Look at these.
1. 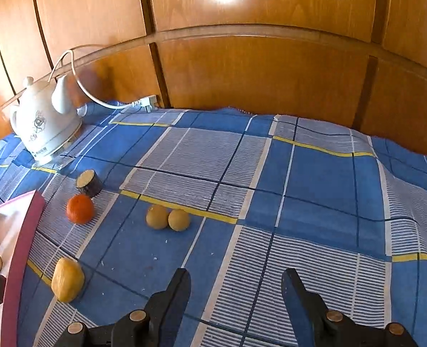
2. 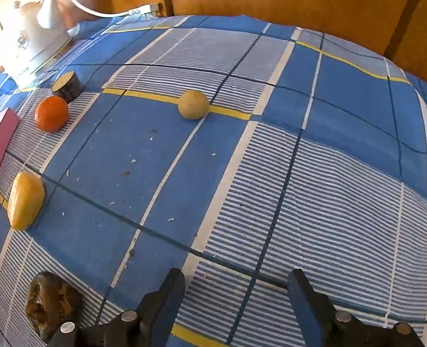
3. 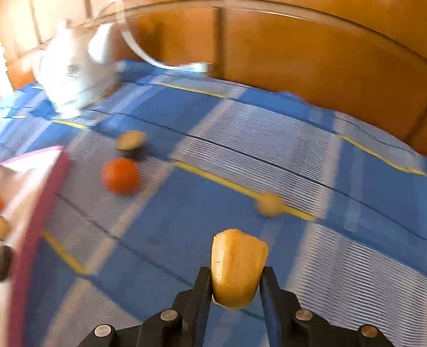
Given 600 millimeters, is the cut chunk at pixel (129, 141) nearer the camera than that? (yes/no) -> Yes
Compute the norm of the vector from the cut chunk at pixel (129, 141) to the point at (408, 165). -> 392 millimeters
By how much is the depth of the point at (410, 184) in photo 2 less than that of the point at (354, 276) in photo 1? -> 36 millimeters
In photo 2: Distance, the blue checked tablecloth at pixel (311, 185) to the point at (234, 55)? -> 167 millimeters
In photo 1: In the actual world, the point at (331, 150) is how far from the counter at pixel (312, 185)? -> 86 millimeters
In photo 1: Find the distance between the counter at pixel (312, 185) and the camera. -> 251 millimeters
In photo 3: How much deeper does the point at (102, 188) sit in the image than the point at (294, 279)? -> 72 millimeters
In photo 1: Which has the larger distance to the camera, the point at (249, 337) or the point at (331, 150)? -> The point at (331, 150)
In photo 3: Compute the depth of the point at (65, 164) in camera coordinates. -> 250 millimeters
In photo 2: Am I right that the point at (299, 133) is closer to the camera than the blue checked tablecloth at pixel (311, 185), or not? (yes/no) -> No
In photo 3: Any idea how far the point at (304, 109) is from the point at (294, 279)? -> 260 millimeters
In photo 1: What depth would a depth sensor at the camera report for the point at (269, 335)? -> 141 millimeters
